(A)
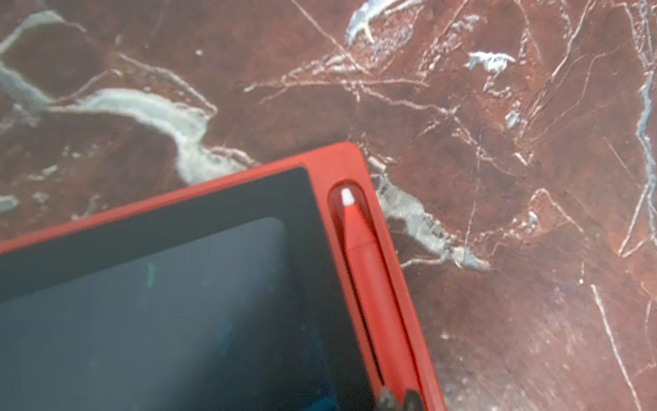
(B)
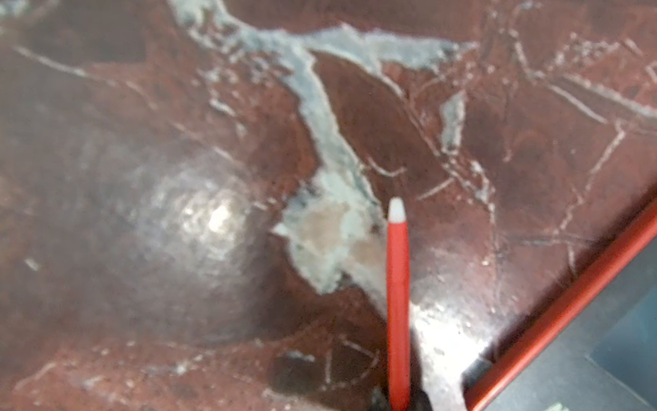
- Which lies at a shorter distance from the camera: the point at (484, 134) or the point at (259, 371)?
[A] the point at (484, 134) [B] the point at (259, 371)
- [A]
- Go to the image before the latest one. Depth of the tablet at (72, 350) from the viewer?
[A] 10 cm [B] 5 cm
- [A]
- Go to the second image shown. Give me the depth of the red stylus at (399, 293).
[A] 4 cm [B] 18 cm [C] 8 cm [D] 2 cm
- [C]
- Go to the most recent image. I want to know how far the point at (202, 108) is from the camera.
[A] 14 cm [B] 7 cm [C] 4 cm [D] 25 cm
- [B]
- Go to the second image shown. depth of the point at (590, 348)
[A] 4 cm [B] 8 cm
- [B]
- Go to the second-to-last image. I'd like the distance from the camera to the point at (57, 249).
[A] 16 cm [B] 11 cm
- [B]
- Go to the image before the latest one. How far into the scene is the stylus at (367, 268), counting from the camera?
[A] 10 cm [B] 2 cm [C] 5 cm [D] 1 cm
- [A]
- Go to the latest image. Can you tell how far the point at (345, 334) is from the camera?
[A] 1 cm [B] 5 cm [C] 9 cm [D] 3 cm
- [C]
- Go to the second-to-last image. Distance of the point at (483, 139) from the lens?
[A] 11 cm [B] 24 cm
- [A]
